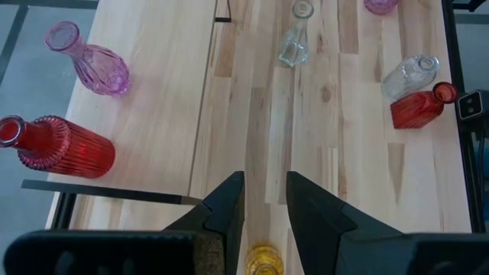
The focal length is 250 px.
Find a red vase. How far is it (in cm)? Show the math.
Location: (62, 149)
Edges: (52, 172), (60, 118)
Apparent size = sqrt((60 - 52)^2 + (172 - 118)^2) = 55 px
True size ≈ 5.8 cm
Distance = focal length * true size / apparent size = 250 * 5.8 / 55 = 26.4 cm
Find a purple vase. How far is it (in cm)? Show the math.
Location: (101, 67)
Edges: (77, 74), (98, 46)
Apparent size = sqrt((98 - 77)^2 + (74 - 46)^2) = 35 px
True size ≈ 4.3 cm
Distance = focal length * true size / apparent size = 250 * 4.3 / 35 = 30.7 cm
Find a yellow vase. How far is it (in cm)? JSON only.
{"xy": [267, 263], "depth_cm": 33.6}
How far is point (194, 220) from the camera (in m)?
0.06
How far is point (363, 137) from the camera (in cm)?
47.6
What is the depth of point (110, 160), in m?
0.33
